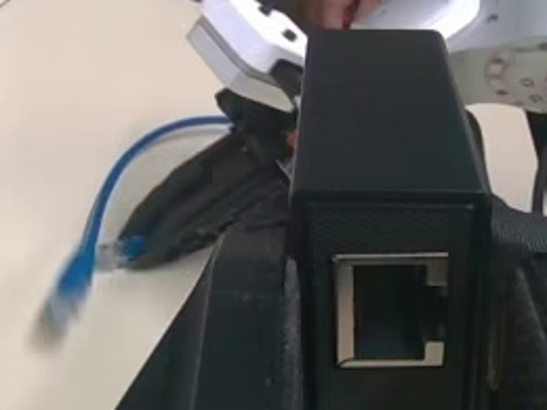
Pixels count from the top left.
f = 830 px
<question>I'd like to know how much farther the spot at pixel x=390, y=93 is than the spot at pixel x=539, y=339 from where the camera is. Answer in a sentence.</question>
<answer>The spot at pixel x=390, y=93 is farther from the camera than the spot at pixel x=539, y=339 by 3.5 cm.</answer>
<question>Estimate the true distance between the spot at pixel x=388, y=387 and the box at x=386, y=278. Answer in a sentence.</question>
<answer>distance from the spot at pixel x=388, y=387 to the box at x=386, y=278 is roughly 1.2 cm</answer>
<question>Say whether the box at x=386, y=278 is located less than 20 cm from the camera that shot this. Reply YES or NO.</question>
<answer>YES</answer>
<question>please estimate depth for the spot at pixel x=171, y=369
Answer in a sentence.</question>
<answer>From where the picture was taken, the spot at pixel x=171, y=369 is about 7.1 cm away.</answer>
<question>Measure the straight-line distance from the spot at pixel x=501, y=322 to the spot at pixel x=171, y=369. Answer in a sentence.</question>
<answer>The spot at pixel x=501, y=322 and the spot at pixel x=171, y=369 are 3.1 cm apart.</answer>
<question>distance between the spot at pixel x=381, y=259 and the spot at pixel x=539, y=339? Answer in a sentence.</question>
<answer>The distance separating the spot at pixel x=381, y=259 and the spot at pixel x=539, y=339 is roughly 1.9 cm.</answer>
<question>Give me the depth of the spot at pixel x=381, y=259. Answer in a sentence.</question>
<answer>The picture puts the spot at pixel x=381, y=259 at a depth of 8.1 cm.</answer>
